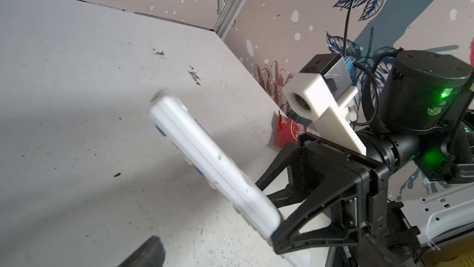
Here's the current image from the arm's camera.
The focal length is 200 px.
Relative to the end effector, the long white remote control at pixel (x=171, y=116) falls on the left.
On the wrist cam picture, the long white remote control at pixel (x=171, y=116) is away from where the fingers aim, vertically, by 46 mm up.
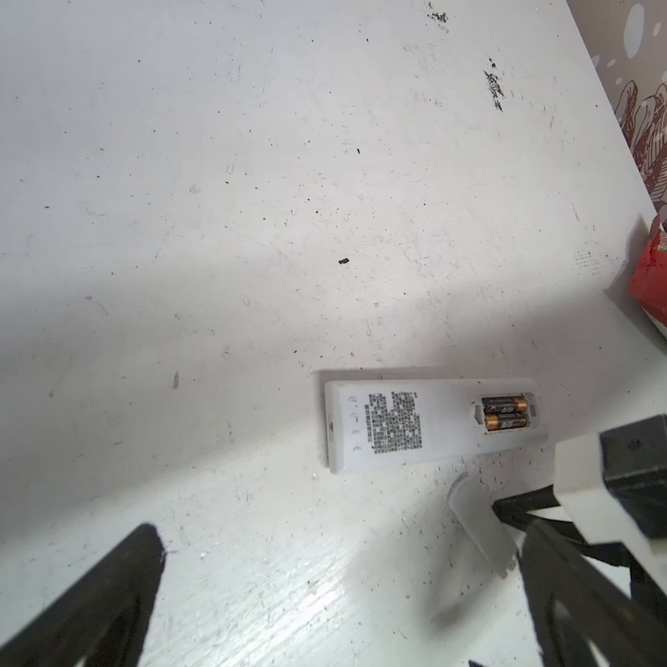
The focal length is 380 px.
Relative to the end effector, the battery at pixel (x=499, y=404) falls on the right.
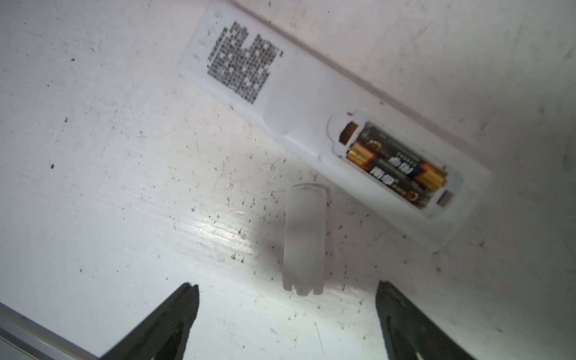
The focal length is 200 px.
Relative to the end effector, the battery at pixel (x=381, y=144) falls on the right.
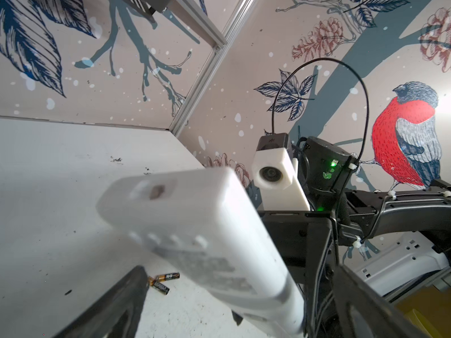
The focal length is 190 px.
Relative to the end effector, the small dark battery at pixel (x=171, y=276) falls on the left.
